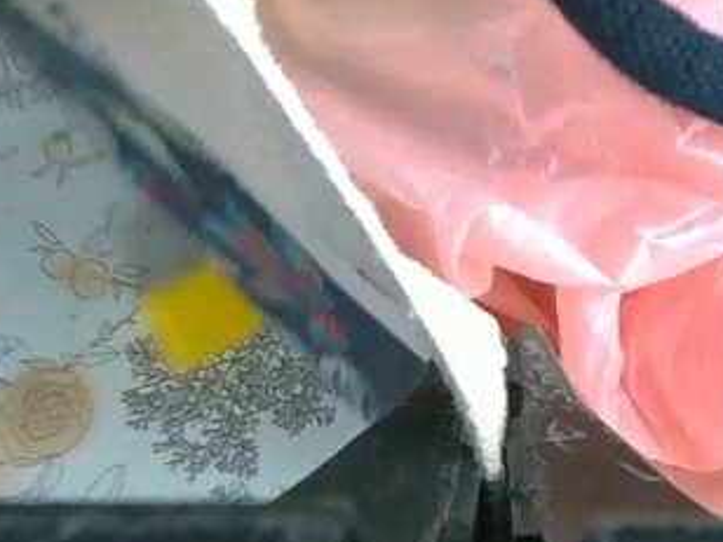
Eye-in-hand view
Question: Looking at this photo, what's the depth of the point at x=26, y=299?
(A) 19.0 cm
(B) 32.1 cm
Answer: B

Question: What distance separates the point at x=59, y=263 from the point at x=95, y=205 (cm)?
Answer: 2.2 cm.

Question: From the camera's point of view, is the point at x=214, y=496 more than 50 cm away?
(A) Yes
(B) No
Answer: B

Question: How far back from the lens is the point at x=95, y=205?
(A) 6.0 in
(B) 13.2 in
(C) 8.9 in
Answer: B

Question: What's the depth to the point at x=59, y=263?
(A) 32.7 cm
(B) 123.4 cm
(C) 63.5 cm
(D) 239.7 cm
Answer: A

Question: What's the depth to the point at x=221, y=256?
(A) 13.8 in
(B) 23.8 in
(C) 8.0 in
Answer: A

